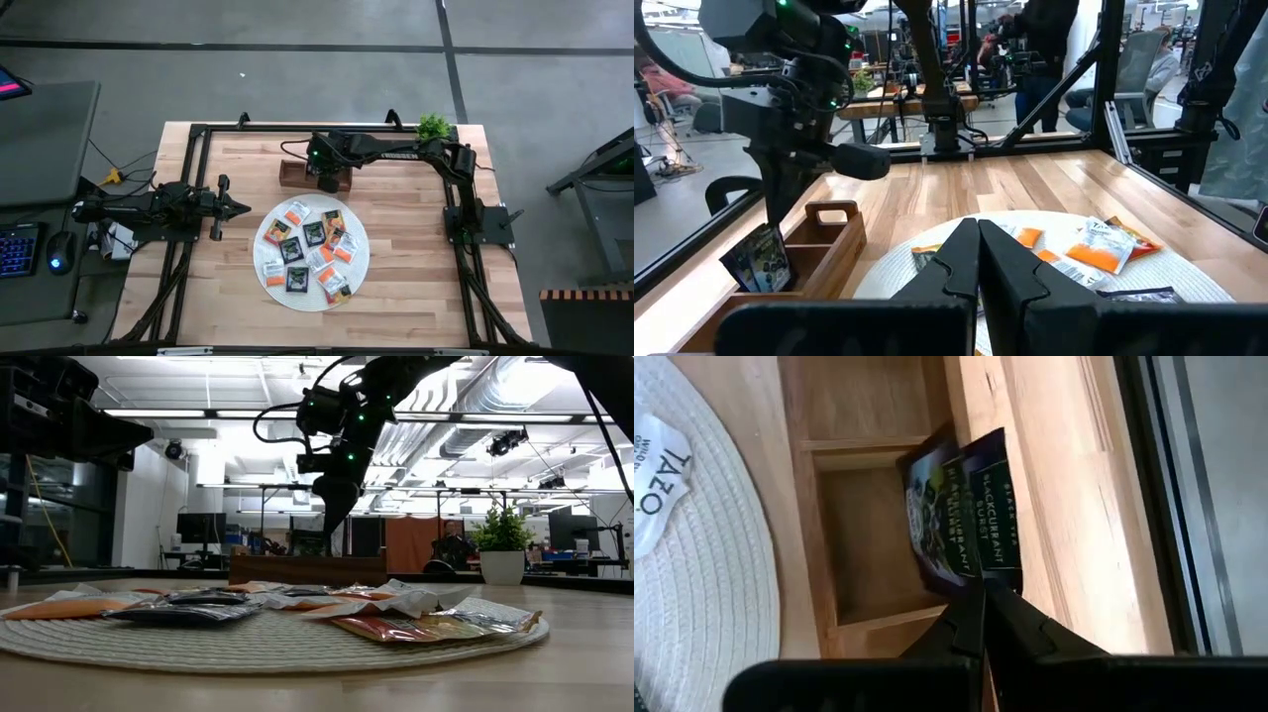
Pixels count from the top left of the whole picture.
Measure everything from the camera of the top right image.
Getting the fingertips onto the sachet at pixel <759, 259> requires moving 209 millimeters to the left, 131 millimeters down and 181 millimeters forward.
